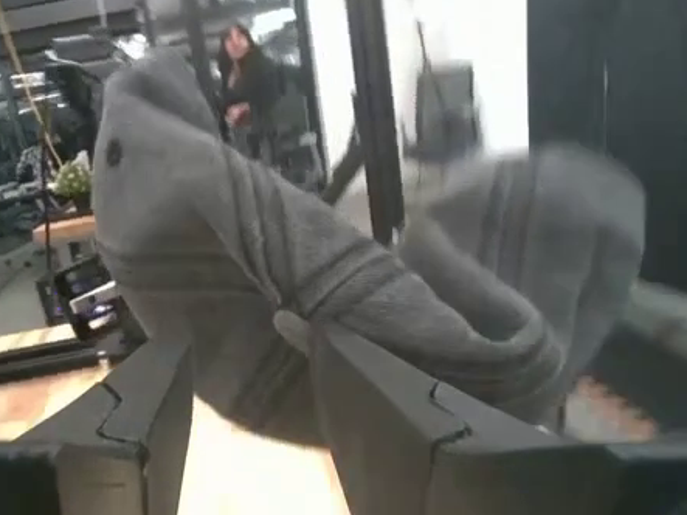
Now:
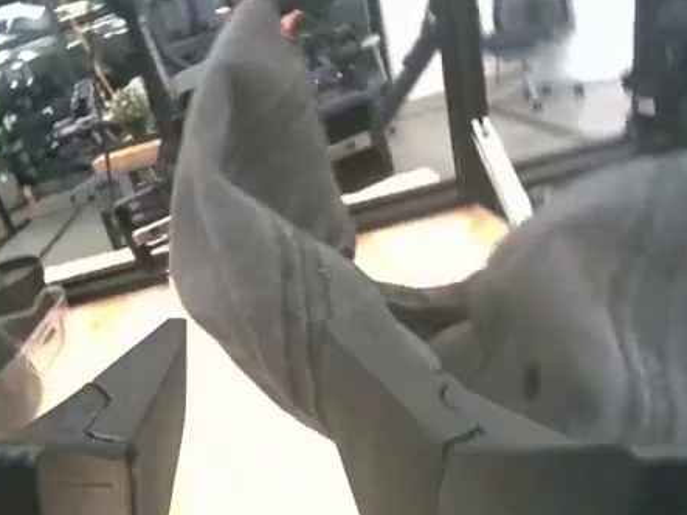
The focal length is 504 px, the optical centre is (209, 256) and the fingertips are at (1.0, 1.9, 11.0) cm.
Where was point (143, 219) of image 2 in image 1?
[80, 290]
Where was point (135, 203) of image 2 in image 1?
[72, 275]
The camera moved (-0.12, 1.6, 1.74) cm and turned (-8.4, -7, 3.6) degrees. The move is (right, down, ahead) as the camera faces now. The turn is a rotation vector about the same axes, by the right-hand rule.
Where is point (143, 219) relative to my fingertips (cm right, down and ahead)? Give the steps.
In image 1: (80, 290)
Lens distortion: small
Without the rotation = (80, 290) rotated by (8.4, 7, -3.6) degrees = (144, 222)
Disparity in y = 222 − 219 = 3 px, too small to triangulate
Depth by eye ≈ 35.8 cm
Right of the camera = (x − centre x) × depth ÷ focal length = (143 − 209) × 35.8 ÷ 504 = -4.7 cm
Down from the camera = (y − centre y) × depth ÷ focal length = (219 − 256) × 35.8 ÷ 504 = -2.6 cm
Offset = (right, down, depth) − fingertips = (-4.7, -2.6, 35.8) − (1.0, 1.9, 11.0) = (-5.7, -4.5, 24.8) cm
Between the fingers? no
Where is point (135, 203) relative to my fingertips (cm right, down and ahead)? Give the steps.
In image 1: (72, 275)
Lens distortion: small
Without the rotation = (72, 275) rotated by (8.4, 7, -3.6) degrees = (135, 208)
Disparity in y = 208 − 203 = 5 px, too small to triangulate
Depth by eye ≈ 35.6 cm
Right of the camera = (x − centre x) × depth ÷ focal length = (135 − 209) × 35.6 ÷ 504 = -5.2 cm
Down from the camera = (y − centre y) × depth ÷ focal length = (203 − 256) × 35.6 ÷ 504 = -3.7 cm
Offset = (right, down, depth) − fingertips = (-5.2, -3.7, 35.6) − (1.0, 1.9, 11.0) = (-6.2, -5.6, 24.6) cm
Between the fingers? no
